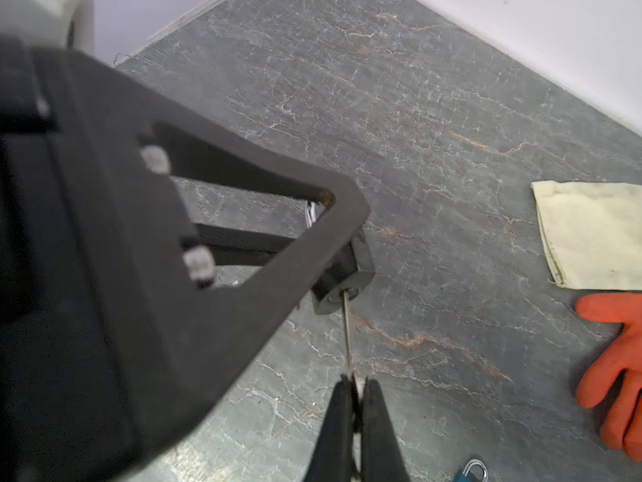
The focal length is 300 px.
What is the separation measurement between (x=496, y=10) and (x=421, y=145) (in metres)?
0.278

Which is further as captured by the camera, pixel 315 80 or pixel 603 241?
pixel 315 80

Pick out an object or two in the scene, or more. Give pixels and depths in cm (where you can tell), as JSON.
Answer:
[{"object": "key", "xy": [347, 335]}, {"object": "cream glove", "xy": [608, 233], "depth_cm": 33.0}]

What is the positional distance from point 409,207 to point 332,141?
12.8 cm

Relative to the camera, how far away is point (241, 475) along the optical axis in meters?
0.271

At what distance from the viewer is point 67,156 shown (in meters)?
0.048

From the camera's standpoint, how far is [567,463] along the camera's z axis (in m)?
0.264

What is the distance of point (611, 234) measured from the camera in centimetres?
32.9

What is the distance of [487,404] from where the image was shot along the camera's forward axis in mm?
282

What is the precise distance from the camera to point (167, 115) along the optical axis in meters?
0.066

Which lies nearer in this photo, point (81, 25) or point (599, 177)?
point (81, 25)

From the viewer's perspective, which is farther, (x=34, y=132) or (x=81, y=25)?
(x=81, y=25)

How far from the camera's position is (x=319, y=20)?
0.469 m

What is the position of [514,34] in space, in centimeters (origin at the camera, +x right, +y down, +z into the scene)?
(31.4, -31.4, 44.5)

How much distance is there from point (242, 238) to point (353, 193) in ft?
0.143

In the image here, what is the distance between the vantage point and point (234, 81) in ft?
1.389

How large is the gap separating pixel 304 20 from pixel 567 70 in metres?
0.420

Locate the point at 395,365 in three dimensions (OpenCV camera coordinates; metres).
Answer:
(0.074, 0.113, 0.296)
